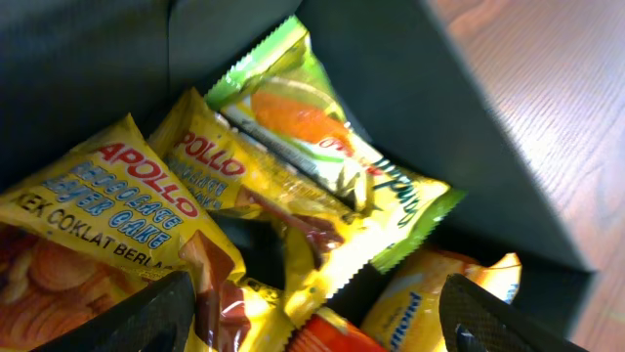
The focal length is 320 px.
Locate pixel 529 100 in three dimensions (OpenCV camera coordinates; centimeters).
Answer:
(18.2, -6.4, 26.6)

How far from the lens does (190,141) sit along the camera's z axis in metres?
0.122

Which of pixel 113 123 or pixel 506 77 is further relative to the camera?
pixel 506 77

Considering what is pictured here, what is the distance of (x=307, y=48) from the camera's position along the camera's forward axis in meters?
0.151

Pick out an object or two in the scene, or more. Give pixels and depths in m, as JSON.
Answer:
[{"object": "green packet", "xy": [322, 147], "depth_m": 0.140}]

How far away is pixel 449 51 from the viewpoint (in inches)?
4.66

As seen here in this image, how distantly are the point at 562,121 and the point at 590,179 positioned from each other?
0.063 meters

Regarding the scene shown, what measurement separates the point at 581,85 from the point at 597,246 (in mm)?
153

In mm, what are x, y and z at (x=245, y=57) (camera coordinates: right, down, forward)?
(-31, -54, 143)

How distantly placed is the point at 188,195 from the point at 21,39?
57 millimetres

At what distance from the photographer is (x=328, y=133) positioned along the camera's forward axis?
0.450 feet

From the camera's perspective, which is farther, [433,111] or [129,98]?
[433,111]

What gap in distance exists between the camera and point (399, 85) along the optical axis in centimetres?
14.7

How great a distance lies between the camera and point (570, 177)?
0.918 feet

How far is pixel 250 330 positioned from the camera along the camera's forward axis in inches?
4.43

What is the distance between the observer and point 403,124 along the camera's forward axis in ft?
0.534
